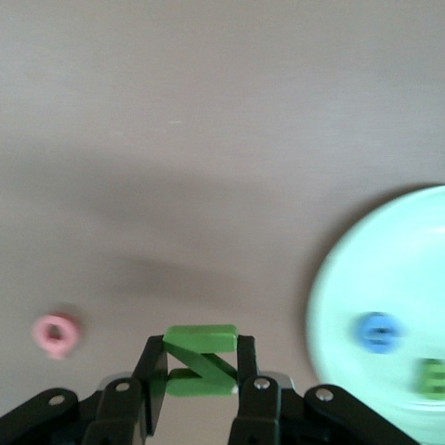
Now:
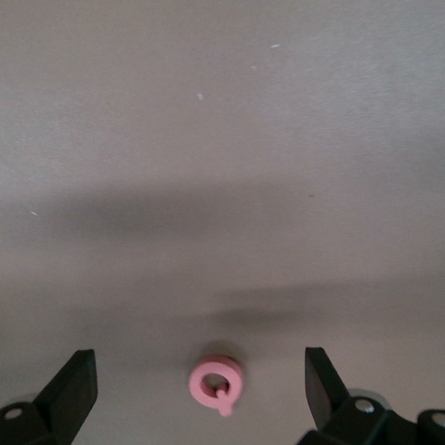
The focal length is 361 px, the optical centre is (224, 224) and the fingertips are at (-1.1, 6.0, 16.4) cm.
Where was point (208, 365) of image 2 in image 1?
[55, 319]
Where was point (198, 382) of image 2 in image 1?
[42, 327]
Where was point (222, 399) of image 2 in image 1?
[55, 345]
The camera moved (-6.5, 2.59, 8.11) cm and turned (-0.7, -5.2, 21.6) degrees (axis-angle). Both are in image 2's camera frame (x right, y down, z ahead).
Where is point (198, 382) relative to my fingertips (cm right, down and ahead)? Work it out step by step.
Match in image 1: (42, 327)
Lens distortion: small
Without the rotation = (42, 327) rotated by (0.7, 5.2, -21.6) degrees = (128, 370)
Disparity in x = 128 − 198 = -70 px
Pixels from centre = 128 − 224 = -96 px
Depth = (focal length × move right − pixels from centre × move ahead) / disparity = (361 × (-6.5) − (-96) × 8.11) / (-70) = (-2346.5 − (-778.56)) / (-70) = -1567.94 / (-70) = 22.4 cm
Right of the camera = (x − centre x) × depth / focal length = (198 − 224) × 22.4 / 361 = -1.6 cm
Down from the camera = (y − centre y) × depth / focal length = (382 − 224) × 22.4 / 361 = 9.8 cm
From the fingertips = (right, down, depth) − fingertips = (-1.6, 9.8, 22.4) − (-1.1, 6.0, 16.4) = (-0.5, 3.8, 6.0) cm
Between the fingers? no
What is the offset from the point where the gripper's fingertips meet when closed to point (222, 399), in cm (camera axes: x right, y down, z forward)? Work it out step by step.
Match in image 1: (55, 345)
Lens distortion: small
Without the rotation = (55, 345) rotated by (0.7, 5.2, -21.6) degrees = (146, 382)
Disparity in x = 146 − 222 = -76 px
Pixels from centre = 146 − 224 = -78 px
Depth = (focal length × move right − pixels from centre × move ahead) / disparity = (361 × (-6.5) − (-78) × 8.11) / (-76) = (-2346.5 − (-632.58)) / (-76) = -1713.92 / (-76) = 22.6 cm
Right of the camera = (x − centre x) × depth / focal length = (222 − 224) × 22.6 / 361 = -0.1 cm
Down from the camera = (y − centre y) × depth / focal length = (399 − 224) × 22.6 / 361 = 11.0 cm
From the fingertips = (right, down, depth) − fingertips = (-0.1, 11.0, 22.6) − (-1.1, 6.0, 16.4) = (1.0, 5.0, 6.2) cm
Between the fingers? no
